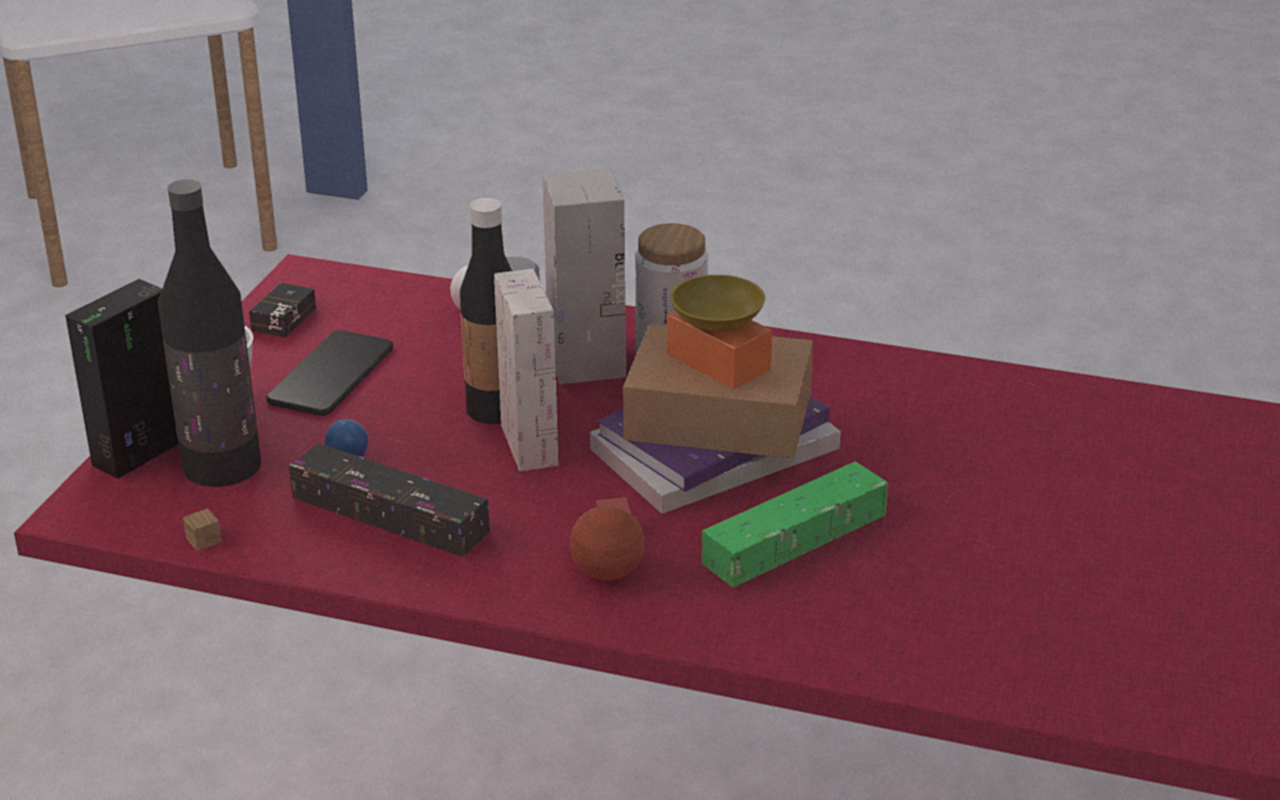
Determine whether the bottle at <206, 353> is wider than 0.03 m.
Yes.
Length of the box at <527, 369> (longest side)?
0.19 m.
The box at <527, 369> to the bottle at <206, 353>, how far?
0.30 m.
